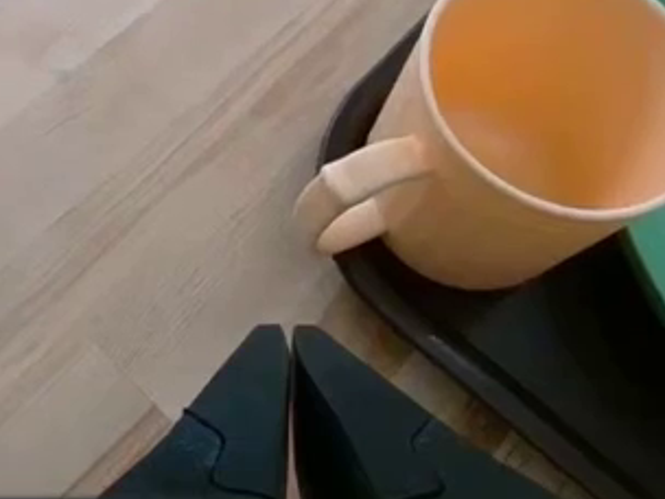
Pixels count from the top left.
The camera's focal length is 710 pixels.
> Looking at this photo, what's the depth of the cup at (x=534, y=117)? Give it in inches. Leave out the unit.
11
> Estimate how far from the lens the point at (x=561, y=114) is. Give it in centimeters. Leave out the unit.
27
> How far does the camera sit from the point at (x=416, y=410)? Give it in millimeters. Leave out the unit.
80
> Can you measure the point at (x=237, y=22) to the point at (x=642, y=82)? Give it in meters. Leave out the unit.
0.16
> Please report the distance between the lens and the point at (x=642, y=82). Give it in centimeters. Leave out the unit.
24
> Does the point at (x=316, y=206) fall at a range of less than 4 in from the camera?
no
